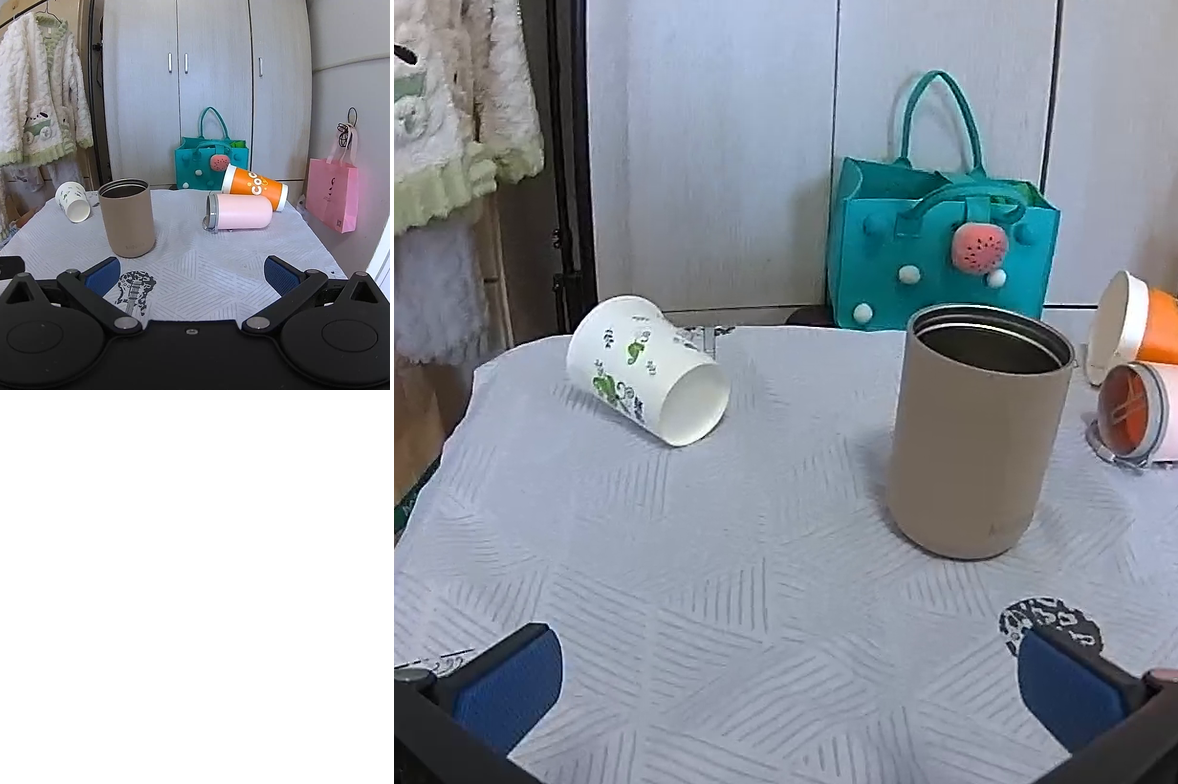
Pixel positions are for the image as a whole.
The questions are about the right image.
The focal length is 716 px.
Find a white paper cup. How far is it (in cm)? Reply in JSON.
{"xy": [647, 372], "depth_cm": 38.3}
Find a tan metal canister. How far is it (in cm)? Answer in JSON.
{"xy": [982, 430], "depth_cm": 29.2}
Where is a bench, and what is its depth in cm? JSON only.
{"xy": [737, 600], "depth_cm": 30.6}
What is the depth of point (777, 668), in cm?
27.4
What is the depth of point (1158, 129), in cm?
101.3
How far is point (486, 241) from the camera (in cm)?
104.1
